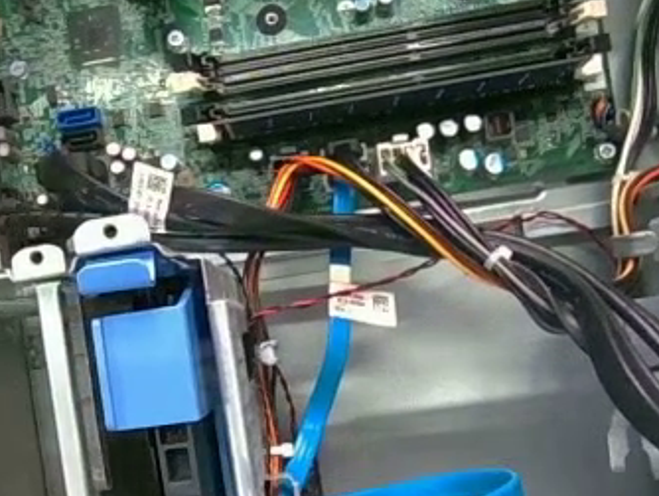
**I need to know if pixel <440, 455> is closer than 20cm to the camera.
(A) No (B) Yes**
(A)

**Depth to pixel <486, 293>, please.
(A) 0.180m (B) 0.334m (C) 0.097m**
(B)

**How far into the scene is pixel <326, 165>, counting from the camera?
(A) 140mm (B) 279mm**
(B)

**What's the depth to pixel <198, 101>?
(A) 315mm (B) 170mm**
(A)

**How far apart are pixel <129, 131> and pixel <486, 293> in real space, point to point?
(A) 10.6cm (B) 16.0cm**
(B)

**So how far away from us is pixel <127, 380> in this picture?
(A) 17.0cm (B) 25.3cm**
(A)

